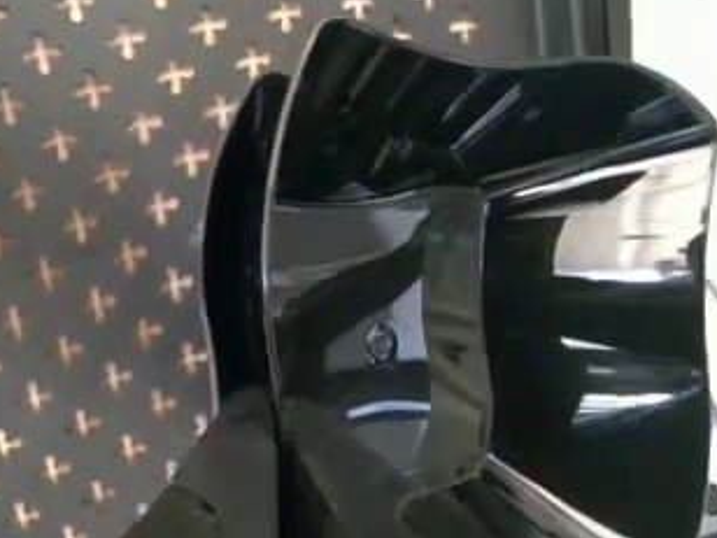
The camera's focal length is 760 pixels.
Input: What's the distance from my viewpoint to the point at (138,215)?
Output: About 14.4 cm
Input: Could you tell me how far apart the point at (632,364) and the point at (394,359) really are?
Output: About 4.2 cm
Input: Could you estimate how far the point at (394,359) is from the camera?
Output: About 13.4 cm
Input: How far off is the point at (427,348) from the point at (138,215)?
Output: About 6.0 cm
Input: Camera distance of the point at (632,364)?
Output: About 14.2 cm
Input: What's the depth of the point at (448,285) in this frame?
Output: About 13.9 cm
